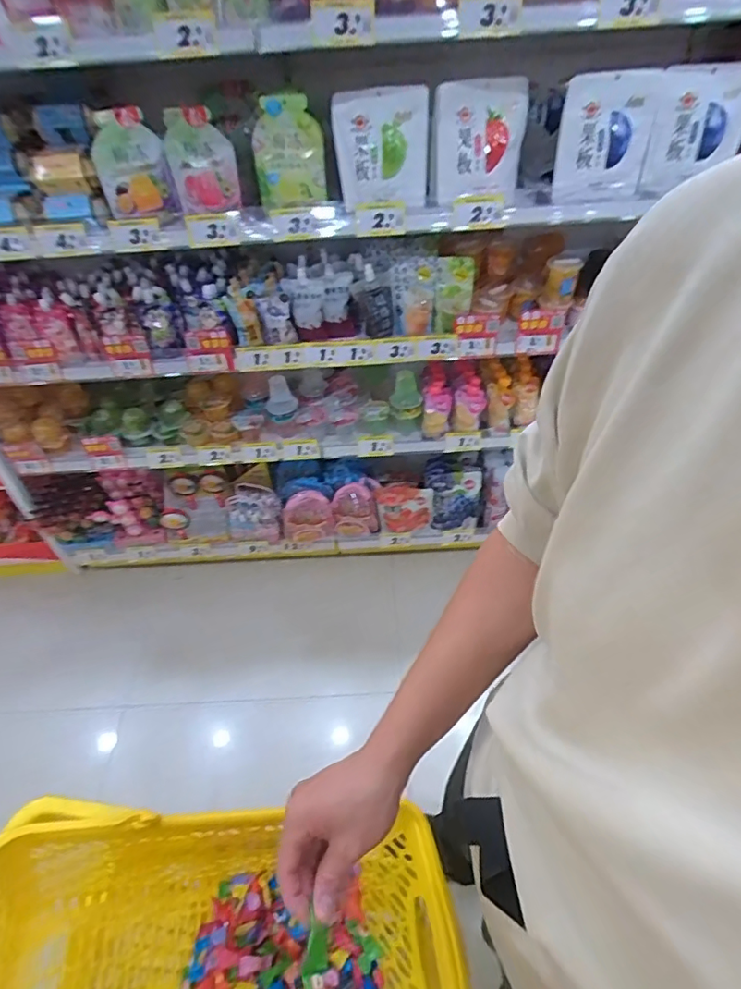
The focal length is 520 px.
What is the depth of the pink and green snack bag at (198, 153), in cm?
101.5
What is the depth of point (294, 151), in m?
1.005
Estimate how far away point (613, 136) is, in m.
0.989
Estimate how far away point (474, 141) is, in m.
1.010
